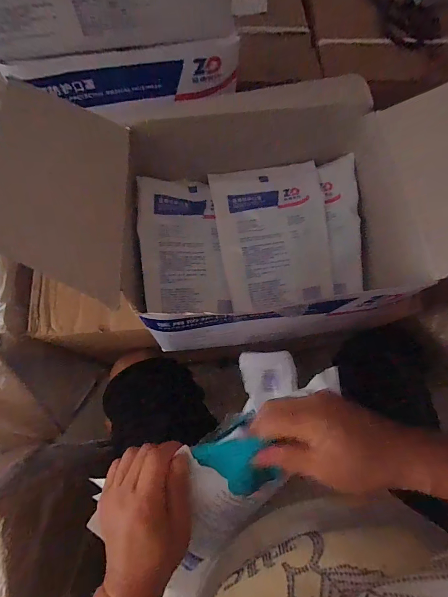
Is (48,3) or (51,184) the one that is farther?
(51,184)

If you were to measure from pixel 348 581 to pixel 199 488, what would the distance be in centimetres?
12.1

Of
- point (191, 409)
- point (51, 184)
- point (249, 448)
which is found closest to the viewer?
point (249, 448)

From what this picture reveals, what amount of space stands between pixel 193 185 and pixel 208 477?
316 mm

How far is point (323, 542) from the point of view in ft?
0.799

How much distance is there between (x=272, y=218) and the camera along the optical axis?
373mm

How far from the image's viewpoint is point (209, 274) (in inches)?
13.98

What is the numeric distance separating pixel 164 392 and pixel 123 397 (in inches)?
2.45

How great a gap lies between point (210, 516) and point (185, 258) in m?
0.250

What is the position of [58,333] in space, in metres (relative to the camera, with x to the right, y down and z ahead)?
(-0.220, 0.047, 0.423)

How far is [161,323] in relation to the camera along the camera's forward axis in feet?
0.909

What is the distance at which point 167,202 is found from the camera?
368 mm

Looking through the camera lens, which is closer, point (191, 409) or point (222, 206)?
point (222, 206)

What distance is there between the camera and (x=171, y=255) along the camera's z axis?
352 mm

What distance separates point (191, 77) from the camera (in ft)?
1.242

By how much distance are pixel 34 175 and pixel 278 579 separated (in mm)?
451

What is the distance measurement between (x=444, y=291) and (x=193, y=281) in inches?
17.35

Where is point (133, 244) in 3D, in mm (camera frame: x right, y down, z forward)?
(-97, -58, 339)

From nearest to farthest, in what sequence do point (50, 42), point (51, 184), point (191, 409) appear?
1. point (50, 42)
2. point (51, 184)
3. point (191, 409)

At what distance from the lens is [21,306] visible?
0.424m

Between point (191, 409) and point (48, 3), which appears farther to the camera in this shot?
point (191, 409)

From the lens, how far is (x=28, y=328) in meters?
0.421

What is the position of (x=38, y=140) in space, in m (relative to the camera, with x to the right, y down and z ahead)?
(-0.209, -0.178, 0.359)
